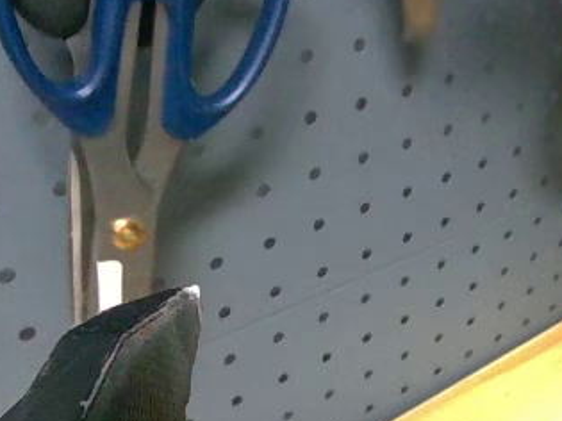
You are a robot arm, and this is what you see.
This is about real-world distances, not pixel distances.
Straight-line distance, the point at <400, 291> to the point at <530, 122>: eleven centimetres.
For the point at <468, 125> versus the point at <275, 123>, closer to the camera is the point at <275, 123>.
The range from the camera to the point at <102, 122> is twenty centimetres.
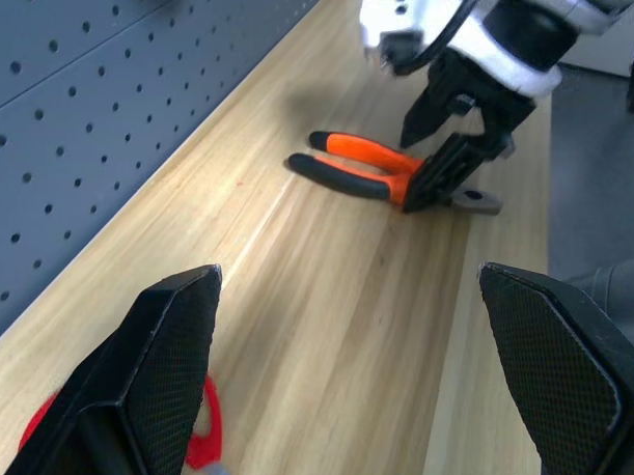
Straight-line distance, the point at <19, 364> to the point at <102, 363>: twenty-one centimetres.
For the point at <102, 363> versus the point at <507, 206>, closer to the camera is the point at <102, 363>.
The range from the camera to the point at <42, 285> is twenty-six centimetres.
